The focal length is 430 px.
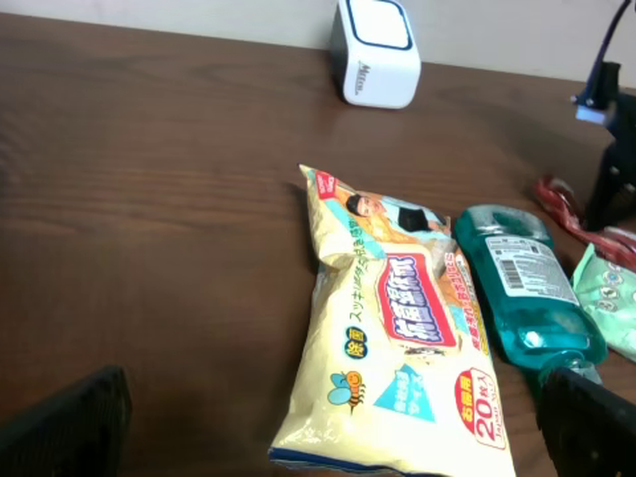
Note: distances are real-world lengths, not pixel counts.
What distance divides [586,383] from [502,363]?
0.215 meters

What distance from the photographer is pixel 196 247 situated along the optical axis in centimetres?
29.6

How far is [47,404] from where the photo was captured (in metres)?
0.075

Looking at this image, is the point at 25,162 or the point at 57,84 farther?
the point at 57,84

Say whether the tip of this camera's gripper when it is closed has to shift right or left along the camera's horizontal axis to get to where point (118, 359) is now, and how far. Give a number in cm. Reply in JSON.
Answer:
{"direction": "left", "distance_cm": 10.8}

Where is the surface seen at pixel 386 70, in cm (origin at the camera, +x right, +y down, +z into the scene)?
(7.4, -18.0, 46.0)

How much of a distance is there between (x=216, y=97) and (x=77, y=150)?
0.152 meters

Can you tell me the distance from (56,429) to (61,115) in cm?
36.9

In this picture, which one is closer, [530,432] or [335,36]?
[530,432]

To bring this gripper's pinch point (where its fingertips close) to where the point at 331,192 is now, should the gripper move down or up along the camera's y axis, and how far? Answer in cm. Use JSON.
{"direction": "up", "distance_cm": 6.5}

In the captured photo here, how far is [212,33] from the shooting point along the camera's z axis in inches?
21.50

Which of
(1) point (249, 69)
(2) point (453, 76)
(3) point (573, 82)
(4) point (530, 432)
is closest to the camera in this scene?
(4) point (530, 432)

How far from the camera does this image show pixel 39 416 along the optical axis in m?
0.071

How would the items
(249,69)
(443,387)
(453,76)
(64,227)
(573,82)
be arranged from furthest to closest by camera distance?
(573,82) → (453,76) → (249,69) → (64,227) → (443,387)

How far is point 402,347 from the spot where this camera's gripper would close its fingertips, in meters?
0.130

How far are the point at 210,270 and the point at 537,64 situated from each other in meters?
0.661

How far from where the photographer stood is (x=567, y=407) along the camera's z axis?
8.2 centimetres

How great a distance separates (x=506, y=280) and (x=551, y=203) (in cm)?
17.9

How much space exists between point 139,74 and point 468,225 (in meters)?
0.356

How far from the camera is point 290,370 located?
0.246m

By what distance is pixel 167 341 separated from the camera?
0.244 metres

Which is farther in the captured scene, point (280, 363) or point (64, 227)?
point (64, 227)

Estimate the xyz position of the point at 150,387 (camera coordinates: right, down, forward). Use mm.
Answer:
(-86, 77, 223)

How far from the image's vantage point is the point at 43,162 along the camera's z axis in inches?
12.80

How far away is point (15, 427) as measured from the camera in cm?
6.7

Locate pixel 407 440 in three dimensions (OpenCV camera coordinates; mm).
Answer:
(40, 89, 188)

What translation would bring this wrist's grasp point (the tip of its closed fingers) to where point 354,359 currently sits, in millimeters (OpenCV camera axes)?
(15, 22, 104)
